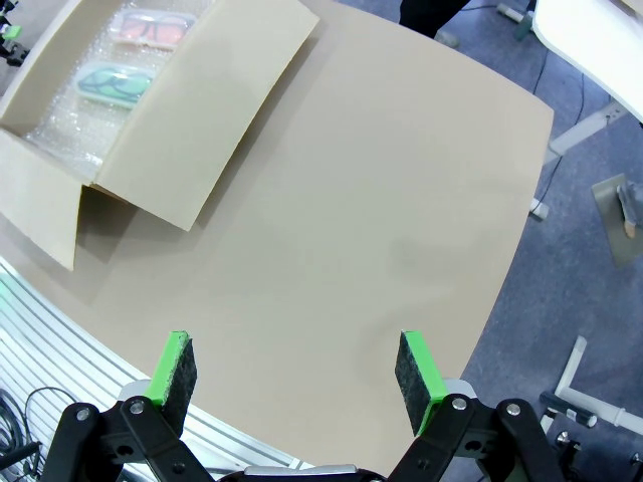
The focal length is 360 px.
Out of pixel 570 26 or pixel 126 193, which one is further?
pixel 570 26

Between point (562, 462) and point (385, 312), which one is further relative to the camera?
point (562, 462)

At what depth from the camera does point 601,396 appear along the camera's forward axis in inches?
47.85

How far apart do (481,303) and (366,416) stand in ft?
0.652

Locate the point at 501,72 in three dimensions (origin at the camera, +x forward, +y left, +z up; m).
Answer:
(1.373, -0.813, 0.793)

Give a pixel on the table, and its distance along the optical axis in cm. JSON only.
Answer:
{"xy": [382, 222], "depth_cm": 43.1}

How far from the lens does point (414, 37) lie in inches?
18.04

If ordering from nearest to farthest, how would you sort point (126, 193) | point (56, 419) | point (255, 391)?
point (126, 193) → point (255, 391) → point (56, 419)

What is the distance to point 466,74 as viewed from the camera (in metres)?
0.452

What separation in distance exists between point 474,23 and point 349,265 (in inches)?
64.17

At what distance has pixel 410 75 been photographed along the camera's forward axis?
45.1 cm

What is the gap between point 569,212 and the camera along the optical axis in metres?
1.311

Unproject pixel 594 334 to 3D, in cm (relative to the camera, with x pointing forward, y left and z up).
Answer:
(125.0, -119.8, -38.3)

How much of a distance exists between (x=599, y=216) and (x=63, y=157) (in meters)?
1.858

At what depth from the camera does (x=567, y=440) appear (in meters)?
1.162

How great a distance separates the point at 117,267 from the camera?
1.412 feet

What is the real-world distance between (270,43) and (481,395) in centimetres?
135.8

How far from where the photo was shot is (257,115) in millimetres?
447
